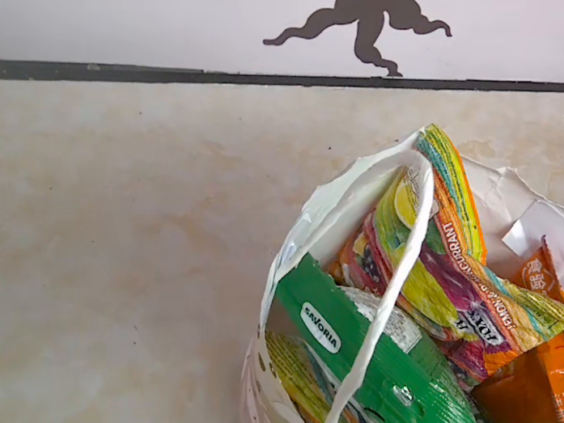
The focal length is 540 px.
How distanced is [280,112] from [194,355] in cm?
29.2

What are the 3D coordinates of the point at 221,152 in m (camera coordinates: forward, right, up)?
(0.604, -0.059, 0.059)

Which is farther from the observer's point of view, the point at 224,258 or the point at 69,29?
the point at 69,29

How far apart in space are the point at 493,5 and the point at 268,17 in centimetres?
29.9

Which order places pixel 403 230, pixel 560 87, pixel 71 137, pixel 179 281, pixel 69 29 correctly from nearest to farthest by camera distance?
pixel 403 230 < pixel 179 281 < pixel 71 137 < pixel 69 29 < pixel 560 87

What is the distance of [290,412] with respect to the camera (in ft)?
0.672

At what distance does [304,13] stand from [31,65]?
12.07 inches

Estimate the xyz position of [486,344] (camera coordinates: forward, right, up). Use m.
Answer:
(0.285, 0.115, -0.069)

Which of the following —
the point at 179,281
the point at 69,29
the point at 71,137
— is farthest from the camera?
the point at 69,29

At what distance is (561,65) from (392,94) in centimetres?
31.1

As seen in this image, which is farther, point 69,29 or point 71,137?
point 69,29

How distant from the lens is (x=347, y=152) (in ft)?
2.058

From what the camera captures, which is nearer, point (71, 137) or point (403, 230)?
point (403, 230)

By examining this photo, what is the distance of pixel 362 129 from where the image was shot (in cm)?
65.2

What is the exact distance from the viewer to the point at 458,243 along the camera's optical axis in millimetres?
268

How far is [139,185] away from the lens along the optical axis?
1.869 feet

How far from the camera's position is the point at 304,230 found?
0.246 m

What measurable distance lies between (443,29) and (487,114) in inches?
4.82

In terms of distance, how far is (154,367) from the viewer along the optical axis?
1.548 ft

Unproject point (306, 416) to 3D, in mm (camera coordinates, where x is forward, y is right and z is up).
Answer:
(213, 11, -75)

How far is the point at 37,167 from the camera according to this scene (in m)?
0.568

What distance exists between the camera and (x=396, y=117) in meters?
0.673

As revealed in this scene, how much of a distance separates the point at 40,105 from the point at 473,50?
1.781ft
